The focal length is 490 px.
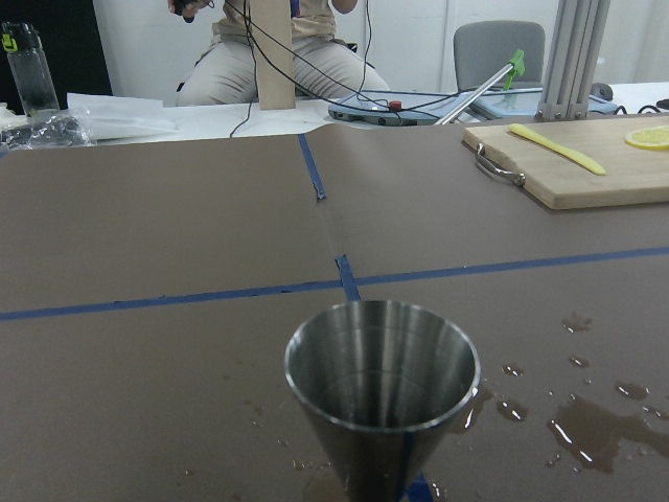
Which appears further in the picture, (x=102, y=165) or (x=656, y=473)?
(x=102, y=165)

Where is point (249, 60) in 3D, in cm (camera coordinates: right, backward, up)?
(-26.3, -149.2, 59.5)

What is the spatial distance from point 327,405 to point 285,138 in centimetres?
58.3

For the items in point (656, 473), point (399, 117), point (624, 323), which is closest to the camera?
point (656, 473)

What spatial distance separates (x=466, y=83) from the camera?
6.718 ft

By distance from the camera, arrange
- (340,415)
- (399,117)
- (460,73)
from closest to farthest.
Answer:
(340,415)
(399,117)
(460,73)

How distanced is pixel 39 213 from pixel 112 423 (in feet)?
1.033

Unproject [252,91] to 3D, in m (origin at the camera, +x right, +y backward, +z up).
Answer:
(-0.258, -1.521, 0.507)

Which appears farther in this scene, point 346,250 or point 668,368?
point 346,250

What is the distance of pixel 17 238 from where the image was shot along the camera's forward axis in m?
0.434

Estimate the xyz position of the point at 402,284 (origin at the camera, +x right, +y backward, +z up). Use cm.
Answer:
(5.0, -35.7, -2.3)

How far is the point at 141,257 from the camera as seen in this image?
40.0cm

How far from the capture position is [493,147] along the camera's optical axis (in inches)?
22.72

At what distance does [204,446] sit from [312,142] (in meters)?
0.488

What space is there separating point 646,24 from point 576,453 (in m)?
2.783

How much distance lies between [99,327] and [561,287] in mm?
322

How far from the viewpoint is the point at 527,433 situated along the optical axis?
24.1 cm

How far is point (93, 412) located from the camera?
259 millimetres

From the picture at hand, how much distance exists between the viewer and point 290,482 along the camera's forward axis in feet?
0.724

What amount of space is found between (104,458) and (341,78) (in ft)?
4.619

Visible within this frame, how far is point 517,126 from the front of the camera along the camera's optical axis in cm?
62.5

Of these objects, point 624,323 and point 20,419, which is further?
point 624,323

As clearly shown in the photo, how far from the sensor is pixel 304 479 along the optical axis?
0.222m
